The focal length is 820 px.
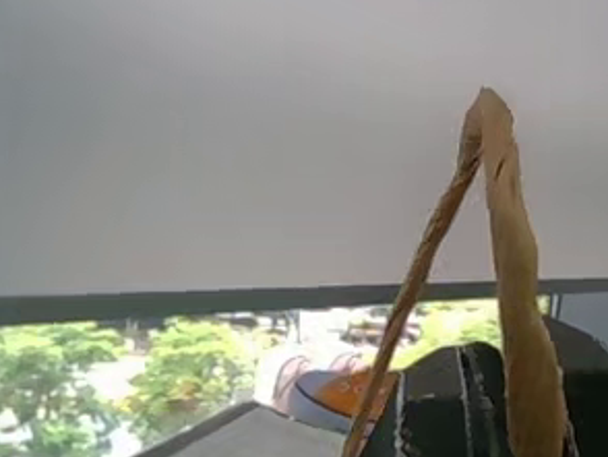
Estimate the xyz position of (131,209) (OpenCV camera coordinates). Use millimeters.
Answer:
(-175, -18, 889)

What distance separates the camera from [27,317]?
2.691 feet

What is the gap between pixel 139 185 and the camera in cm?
89.2

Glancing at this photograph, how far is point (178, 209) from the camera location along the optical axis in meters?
0.92

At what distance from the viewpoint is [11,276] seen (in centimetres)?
81.6

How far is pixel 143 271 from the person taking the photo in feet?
2.96

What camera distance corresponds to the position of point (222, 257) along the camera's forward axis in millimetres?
961

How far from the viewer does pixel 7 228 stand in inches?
32.01

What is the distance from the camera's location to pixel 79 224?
855mm

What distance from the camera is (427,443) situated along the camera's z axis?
0.214 ft
